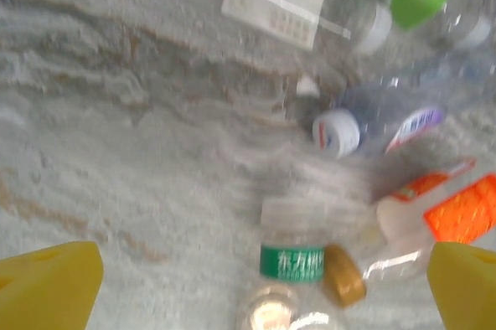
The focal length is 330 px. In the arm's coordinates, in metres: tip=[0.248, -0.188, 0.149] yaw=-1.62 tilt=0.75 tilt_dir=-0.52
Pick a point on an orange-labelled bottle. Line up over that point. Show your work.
Orange-labelled bottle: pixel (465, 208)
Going straight down, the gripper lands at: (185, 229)
Offset right in the image ≈ 0.182 m
Offset up in the image ≈ 0.012 m
Image right, in the arm's axes = (cos(yaw), sin(yaw)) = (cos(-1.62), sin(-1.62)) = (-0.049, -0.999)
Image up, in the arm's axes = (-sin(yaw), cos(yaw)) = (0.999, -0.049)
Move = offset right × image right + offset up × image up = 0.182 × (-0.049, -0.999) + 0.012 × (0.999, -0.049) = (0.003, -0.182) m
New position = tip + move = (0.248, -0.188) + (0.003, -0.182) = (0.251, -0.370) m
Length of the move = √(0.003² + (-0.182)²) = 0.182 m
Lined up before the move (within 0.02 m)? 0.182 ≥ 0.02, so no
